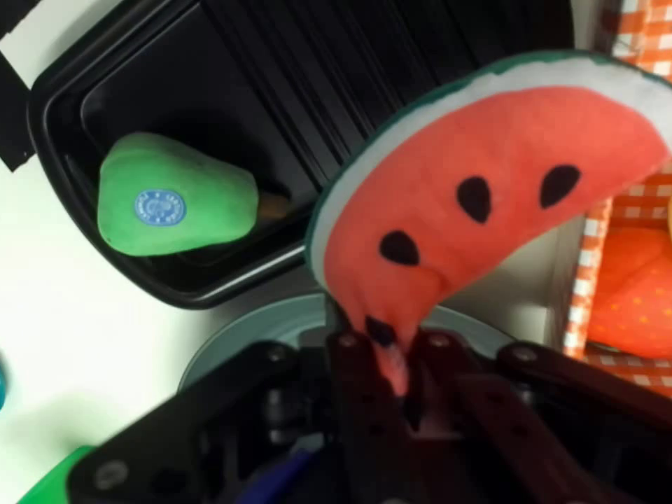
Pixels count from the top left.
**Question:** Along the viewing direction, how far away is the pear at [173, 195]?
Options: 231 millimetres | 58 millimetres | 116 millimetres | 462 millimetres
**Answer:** 231 millimetres

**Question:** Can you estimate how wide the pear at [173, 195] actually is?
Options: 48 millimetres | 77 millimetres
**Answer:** 48 millimetres

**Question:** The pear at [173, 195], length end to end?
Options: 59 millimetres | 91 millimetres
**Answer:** 91 millimetres

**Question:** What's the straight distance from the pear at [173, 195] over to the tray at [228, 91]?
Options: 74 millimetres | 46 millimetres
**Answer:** 74 millimetres

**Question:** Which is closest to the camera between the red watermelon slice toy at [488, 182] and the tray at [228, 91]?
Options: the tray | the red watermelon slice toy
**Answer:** the red watermelon slice toy

